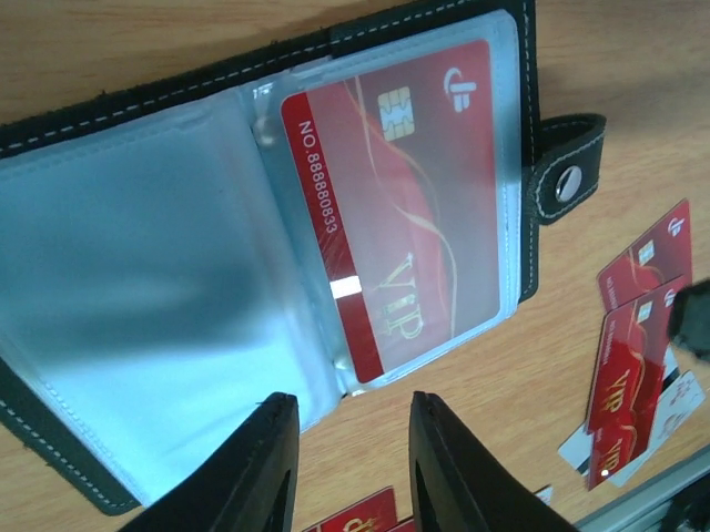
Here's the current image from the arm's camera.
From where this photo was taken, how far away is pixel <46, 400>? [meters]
0.096 meters
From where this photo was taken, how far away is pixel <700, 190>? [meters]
0.186 meters
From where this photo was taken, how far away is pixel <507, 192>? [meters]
0.126 meters
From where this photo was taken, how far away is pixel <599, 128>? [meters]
0.117 meters
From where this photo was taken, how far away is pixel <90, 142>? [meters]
0.079 meters
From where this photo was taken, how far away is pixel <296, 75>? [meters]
0.088 meters
